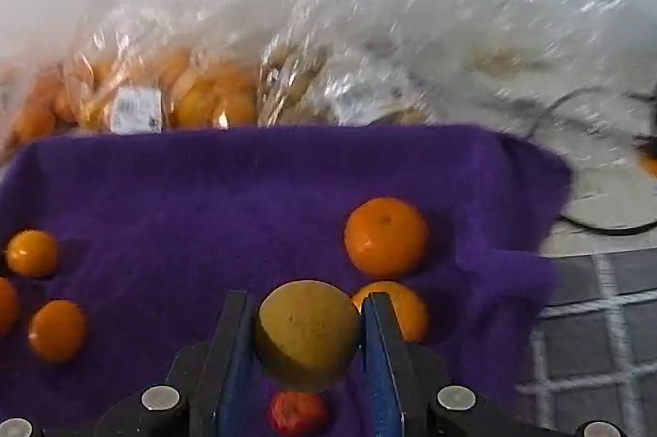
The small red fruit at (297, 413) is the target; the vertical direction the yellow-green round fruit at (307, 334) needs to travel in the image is down.
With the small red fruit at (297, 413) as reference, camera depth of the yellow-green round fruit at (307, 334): closer.
